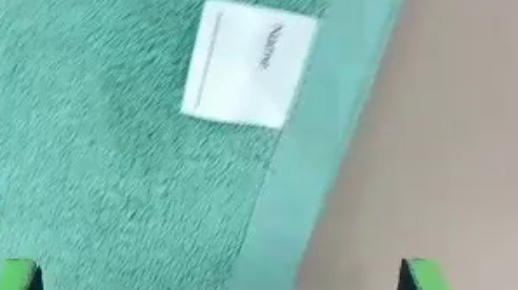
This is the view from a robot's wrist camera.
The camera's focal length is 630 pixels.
will need to grip the small white tag, how wide is it
Report lengths in centimeters.
3.2cm

Please tell me the depth of the small white tag as seen from the camera. Report lengths in centimeters.
18.2cm

